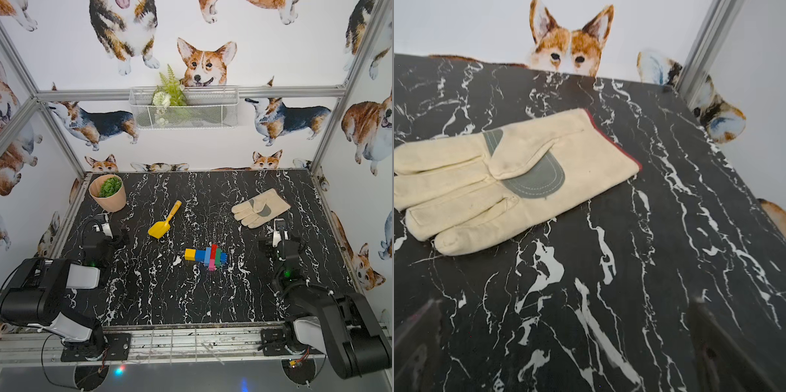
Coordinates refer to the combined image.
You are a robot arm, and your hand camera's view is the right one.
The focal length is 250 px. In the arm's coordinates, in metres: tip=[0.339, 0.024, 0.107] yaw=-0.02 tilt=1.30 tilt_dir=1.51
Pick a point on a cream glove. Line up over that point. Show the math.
Cream glove: pixel (506, 181)
Spot straight below the gripper: (547, 377)
Error right in the image: about -0.052 m
Error up in the image: about 0.144 m
Image right, in the arm's axes = (cos(yaw), sin(yaw)) = (cos(-0.02), sin(-0.02)) = (1.000, -0.020)
Image up, in the arm's axes = (-sin(yaw), cos(yaw)) = (0.020, 1.000)
Move = error right * image right + error up * image up = -0.052 * (1.000, -0.020) + 0.144 * (0.020, 1.000) = (-0.049, 0.145) m
New position = tip + move = (0.339, 0.024) + (-0.049, 0.145) = (0.290, 0.169) m
Distance to move = sqrt((-0.049)^2 + 0.145^2) = 0.153 m
Lined up to begin with (within 0.02 m)? 0.153 >= 0.02, so no
